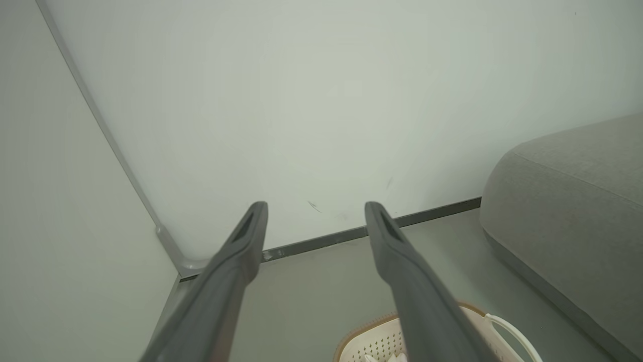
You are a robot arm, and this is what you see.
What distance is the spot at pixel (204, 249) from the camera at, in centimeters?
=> 81.8 centimeters.
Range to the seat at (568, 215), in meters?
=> 0.430 meters.
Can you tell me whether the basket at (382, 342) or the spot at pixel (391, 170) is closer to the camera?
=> The basket at (382, 342).
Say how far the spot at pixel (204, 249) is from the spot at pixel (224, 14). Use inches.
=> 27.5 inches.
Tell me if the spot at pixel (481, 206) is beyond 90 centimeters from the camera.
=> Nope.
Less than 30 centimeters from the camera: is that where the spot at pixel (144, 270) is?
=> Nope.
